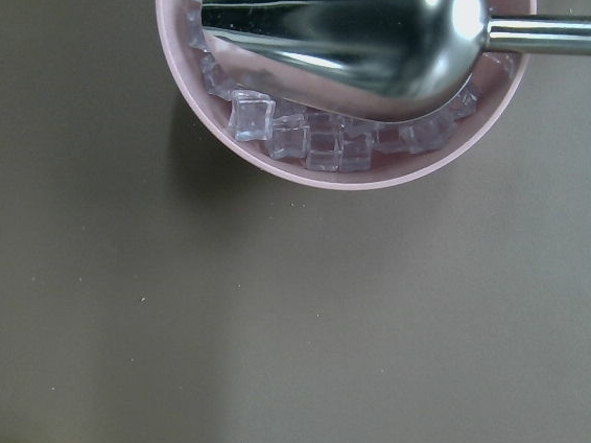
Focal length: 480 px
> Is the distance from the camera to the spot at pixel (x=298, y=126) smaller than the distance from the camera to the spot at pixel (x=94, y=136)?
Yes.
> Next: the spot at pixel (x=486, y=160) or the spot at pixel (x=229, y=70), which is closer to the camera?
The spot at pixel (x=229, y=70).
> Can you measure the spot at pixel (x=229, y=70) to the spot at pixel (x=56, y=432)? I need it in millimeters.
Approx. 274 mm.
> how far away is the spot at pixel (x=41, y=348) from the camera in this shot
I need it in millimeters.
Approx. 340 mm.
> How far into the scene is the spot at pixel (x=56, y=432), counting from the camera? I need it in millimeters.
Approx. 339 mm.
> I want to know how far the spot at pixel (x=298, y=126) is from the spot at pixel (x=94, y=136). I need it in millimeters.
Approx. 154 mm.
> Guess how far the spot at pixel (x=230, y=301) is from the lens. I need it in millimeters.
Approx. 345 mm.
